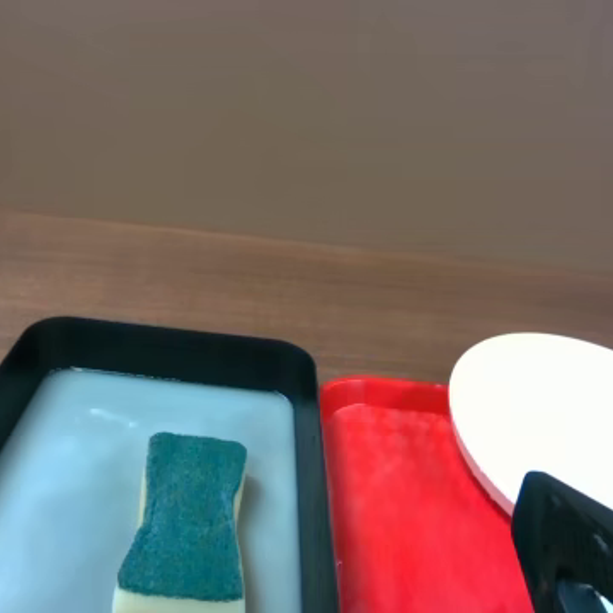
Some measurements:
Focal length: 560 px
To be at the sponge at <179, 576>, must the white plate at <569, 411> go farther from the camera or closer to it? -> Closer.
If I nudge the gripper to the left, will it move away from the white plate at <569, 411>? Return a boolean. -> True
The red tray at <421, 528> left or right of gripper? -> Right.
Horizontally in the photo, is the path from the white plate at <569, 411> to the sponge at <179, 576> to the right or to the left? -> Left.
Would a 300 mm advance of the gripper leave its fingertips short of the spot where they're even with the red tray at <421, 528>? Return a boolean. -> False
